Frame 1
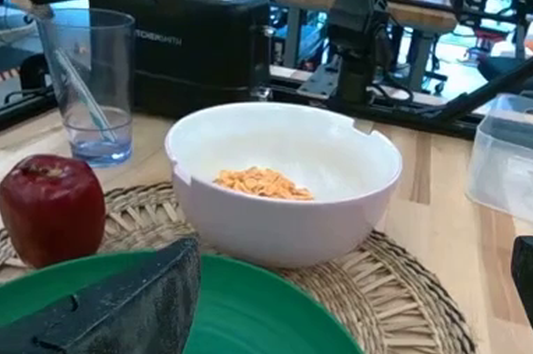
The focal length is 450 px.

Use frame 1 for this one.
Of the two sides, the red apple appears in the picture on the left.
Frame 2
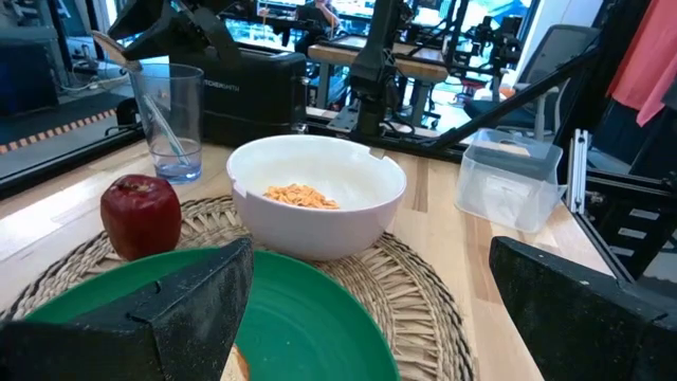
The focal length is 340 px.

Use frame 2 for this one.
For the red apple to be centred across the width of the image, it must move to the right.
